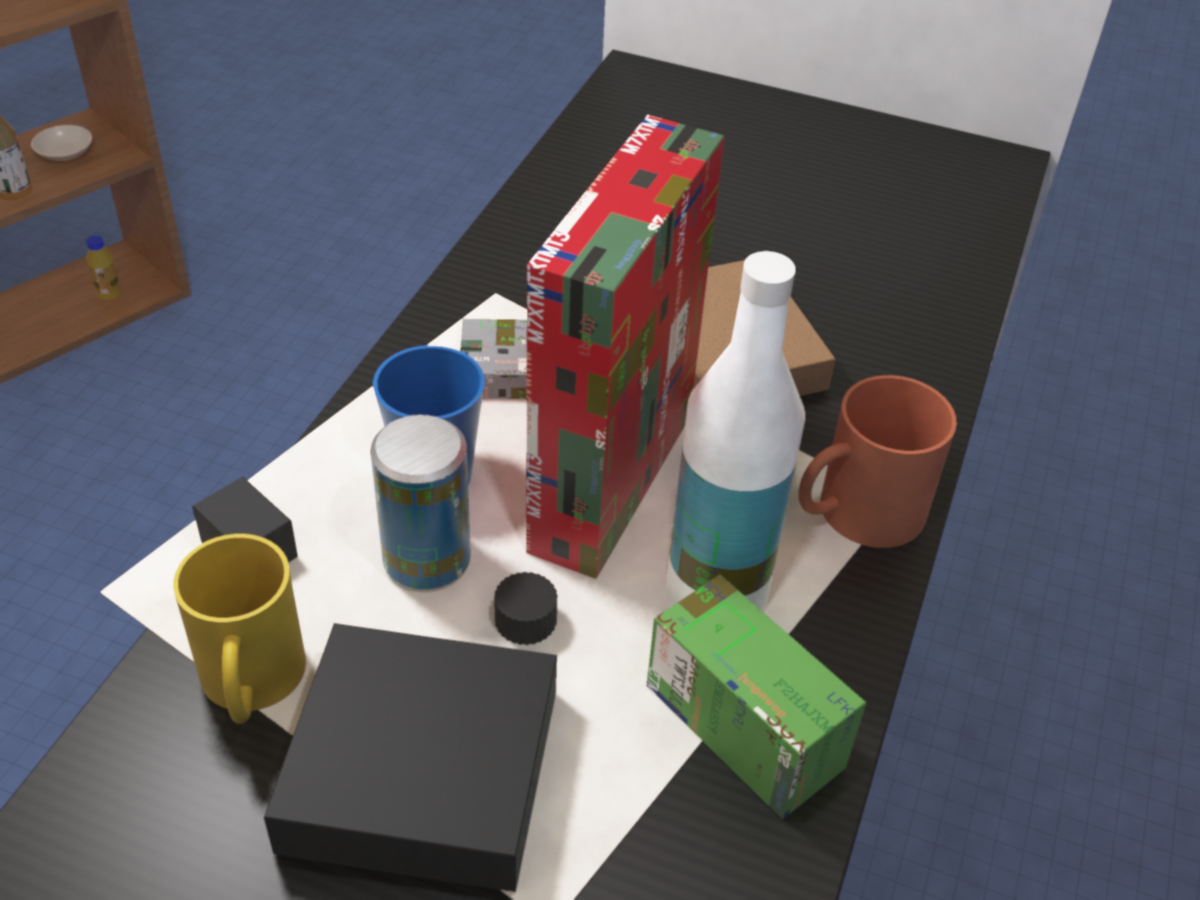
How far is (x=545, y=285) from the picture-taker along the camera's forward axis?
2.720 ft

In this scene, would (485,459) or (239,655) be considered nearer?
(239,655)

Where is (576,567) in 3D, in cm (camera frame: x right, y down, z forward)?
(-1.8, 8.8, 100.2)

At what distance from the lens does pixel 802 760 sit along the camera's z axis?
0.822 m

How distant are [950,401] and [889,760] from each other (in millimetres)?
919

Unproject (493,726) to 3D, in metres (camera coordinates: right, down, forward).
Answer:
(-0.068, 0.176, 0.855)

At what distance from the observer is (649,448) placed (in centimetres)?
102.7

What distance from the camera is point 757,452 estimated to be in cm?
84.1

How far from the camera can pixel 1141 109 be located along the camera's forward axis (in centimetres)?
324.9

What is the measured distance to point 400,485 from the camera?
35.66 inches

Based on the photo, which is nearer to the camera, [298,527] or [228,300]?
[298,527]

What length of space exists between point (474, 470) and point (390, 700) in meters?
0.258

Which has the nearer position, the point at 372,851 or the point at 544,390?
the point at 372,851

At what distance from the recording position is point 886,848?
72.11 inches

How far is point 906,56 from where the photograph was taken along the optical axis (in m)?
1.440

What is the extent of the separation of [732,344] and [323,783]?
36.7cm

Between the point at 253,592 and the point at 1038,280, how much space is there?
7.192ft
